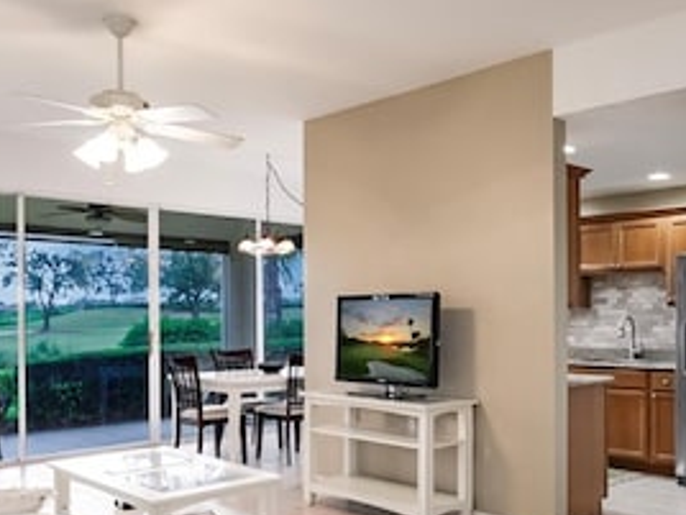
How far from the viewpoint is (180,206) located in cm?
801

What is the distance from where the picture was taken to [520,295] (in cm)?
428

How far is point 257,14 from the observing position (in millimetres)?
3933

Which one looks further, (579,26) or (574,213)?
(574,213)

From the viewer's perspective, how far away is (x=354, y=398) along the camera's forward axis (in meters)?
4.74

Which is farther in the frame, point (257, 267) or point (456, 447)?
point (257, 267)

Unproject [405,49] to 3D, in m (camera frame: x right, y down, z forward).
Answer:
(0.37, -1.14, 4.31)

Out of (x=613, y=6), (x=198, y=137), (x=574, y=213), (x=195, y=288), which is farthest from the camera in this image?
(x=195, y=288)

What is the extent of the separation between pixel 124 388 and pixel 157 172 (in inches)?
83.6

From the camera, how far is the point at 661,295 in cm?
634

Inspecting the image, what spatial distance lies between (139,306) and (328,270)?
2.87 m

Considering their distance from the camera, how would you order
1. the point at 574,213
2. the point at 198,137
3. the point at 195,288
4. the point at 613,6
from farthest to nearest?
the point at 195,288 > the point at 574,213 > the point at 198,137 > the point at 613,6

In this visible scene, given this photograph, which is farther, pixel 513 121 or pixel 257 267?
pixel 257 267

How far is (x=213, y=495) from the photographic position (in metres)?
3.45

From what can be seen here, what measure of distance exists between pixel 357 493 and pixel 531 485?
1.11m

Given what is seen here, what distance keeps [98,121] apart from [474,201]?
210cm

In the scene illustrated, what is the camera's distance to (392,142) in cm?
518

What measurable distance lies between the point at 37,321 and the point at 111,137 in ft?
12.4

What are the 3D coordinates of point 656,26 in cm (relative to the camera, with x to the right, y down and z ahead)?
(160, -116, 376)

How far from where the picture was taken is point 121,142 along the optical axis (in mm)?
4053

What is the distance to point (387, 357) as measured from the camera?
15.6ft

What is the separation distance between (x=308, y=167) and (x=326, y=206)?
0.39 metres

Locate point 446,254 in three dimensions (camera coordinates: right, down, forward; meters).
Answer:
(0.67, -0.01, 4.76)
